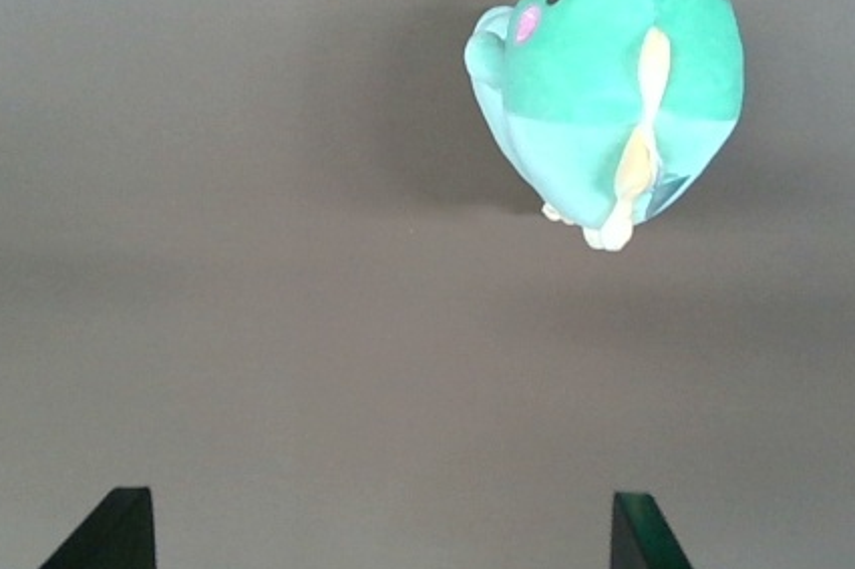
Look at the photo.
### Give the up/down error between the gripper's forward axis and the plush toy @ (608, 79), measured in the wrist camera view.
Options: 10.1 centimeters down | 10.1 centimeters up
10.1 centimeters up

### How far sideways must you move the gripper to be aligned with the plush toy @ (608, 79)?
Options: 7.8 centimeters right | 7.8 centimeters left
7.8 centimeters right

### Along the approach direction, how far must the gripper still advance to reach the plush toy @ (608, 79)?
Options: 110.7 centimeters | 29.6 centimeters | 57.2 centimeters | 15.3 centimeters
15.3 centimeters

